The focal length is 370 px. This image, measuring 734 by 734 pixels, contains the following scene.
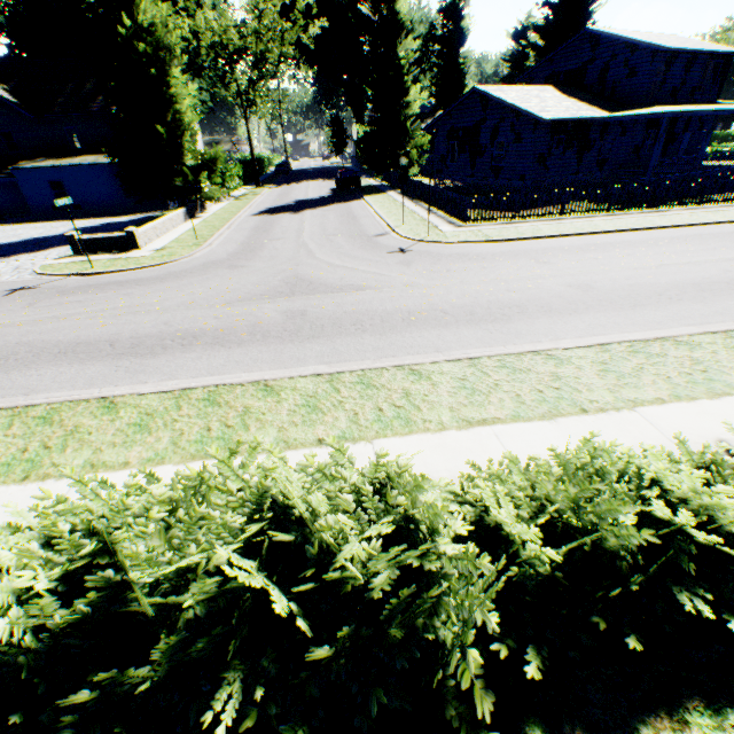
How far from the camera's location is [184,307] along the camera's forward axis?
34.2ft

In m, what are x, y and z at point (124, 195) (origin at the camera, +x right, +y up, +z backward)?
(-18.83, 13.31, -28.48)

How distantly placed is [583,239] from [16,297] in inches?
811

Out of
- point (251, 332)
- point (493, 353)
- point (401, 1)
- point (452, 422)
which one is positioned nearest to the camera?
point (452, 422)

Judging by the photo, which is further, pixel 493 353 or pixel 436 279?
pixel 436 279

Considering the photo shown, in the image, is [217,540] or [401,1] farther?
[401,1]

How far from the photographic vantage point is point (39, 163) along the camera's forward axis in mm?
27438

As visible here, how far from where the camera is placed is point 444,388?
20.6ft

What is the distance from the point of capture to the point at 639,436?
200 inches

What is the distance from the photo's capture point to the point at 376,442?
207 inches

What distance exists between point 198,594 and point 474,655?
2.00m

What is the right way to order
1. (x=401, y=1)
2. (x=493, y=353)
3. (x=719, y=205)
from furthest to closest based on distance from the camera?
(x=401, y=1), (x=719, y=205), (x=493, y=353)

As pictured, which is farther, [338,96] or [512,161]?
[338,96]

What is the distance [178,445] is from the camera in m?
5.38

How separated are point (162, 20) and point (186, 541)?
28.5 m

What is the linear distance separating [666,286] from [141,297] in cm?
1521

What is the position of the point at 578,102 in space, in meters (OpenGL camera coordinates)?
(14.50, 18.11, -25.14)

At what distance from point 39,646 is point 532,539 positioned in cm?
362

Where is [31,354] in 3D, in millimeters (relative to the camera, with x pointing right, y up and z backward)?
(-7670, 275, -8391)

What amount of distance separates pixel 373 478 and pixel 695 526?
2903 mm

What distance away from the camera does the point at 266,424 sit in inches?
224

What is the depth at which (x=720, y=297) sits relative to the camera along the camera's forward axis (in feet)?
30.2

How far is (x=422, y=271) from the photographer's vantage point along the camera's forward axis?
12.2 metres
